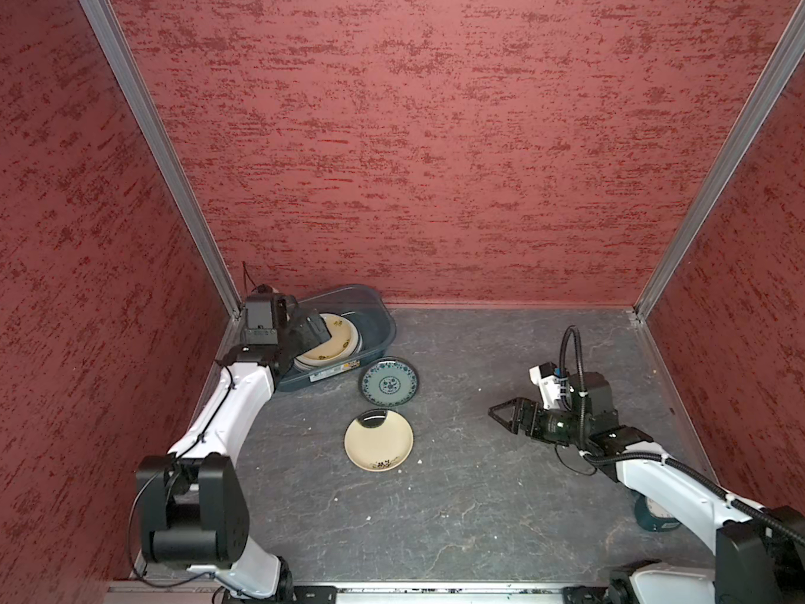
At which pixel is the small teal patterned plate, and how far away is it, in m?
(390, 381), 1.076 m
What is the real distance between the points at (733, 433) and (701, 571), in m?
0.512
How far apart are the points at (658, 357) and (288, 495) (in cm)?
104.0
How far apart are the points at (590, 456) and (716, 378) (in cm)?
54.4
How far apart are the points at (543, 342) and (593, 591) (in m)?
0.610
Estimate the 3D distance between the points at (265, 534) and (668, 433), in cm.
91.5
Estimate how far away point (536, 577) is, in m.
0.794
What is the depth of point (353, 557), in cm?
81.4
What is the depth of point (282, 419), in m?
1.005
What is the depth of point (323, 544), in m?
0.830
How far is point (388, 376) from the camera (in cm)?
108.6
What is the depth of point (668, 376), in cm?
116.7
